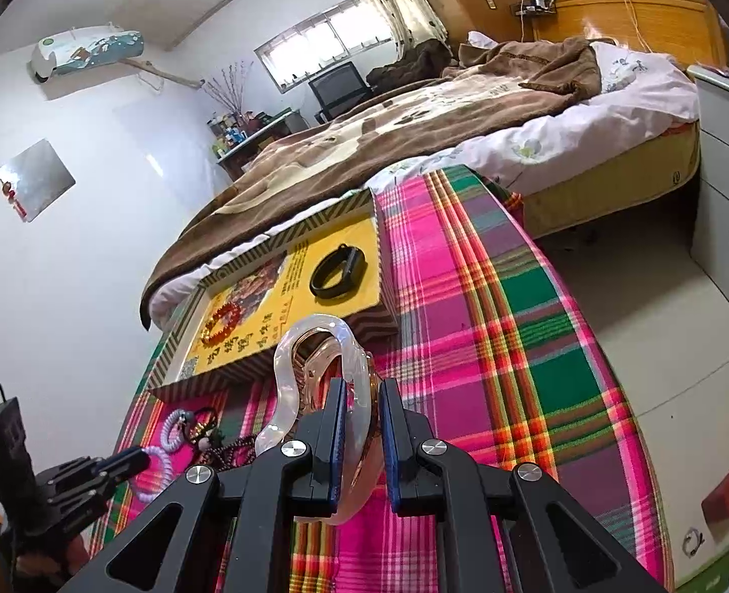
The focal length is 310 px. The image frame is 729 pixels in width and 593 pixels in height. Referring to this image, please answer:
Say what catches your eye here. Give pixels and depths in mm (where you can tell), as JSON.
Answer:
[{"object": "black chair", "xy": [339, 89], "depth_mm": 2238}, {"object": "pale floor", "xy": [664, 325]}, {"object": "square panel", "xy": [34, 179]}, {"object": "air conditioner", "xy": [86, 52]}, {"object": "red block", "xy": [726, 490]}]

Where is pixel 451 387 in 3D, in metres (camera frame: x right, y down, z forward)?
(0.055, 0.057, 0.185)

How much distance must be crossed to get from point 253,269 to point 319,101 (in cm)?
249.2

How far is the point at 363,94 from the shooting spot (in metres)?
2.246

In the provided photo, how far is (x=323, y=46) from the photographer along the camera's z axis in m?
2.115

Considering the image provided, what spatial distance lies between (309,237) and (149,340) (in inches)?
56.45

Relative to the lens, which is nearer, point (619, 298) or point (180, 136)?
point (619, 298)

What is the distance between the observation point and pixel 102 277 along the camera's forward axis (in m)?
1.155

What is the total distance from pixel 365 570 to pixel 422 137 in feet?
2.825

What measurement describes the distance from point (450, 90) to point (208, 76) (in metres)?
2.462

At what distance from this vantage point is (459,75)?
1.418 metres

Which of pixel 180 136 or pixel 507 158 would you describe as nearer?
pixel 507 158

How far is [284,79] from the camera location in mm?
2280

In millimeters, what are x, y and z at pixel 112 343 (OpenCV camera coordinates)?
(-1217, 213, 1118)

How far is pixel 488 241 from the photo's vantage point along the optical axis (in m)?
0.264

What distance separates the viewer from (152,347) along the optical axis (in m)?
1.348

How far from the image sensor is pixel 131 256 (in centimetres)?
136.5

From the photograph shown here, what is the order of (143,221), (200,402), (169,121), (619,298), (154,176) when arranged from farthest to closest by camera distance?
1. (169,121)
2. (154,176)
3. (143,221)
4. (619,298)
5. (200,402)
